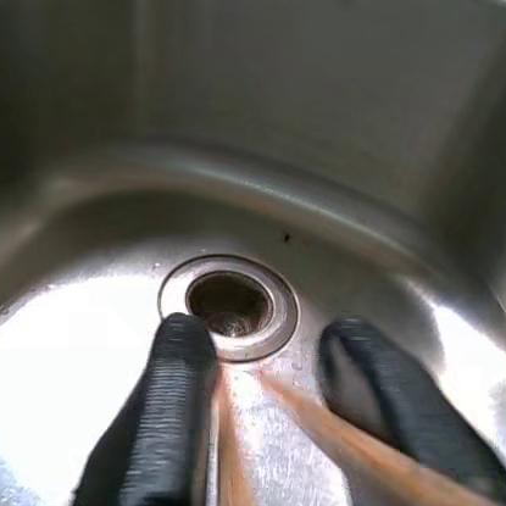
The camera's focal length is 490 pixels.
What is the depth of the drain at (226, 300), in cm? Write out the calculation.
Real size ~ 10.1 cm
Endpoints: (180, 266), (286, 343)
Apparent size = sqrt((286 - 180)**2 + (343 - 266)**2) = 131 px
Depth = focal length * real size / apparent size = 490 * 10.1 / 131 = 37.8 cm
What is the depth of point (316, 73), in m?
0.36
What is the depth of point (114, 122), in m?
0.40
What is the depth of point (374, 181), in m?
0.39
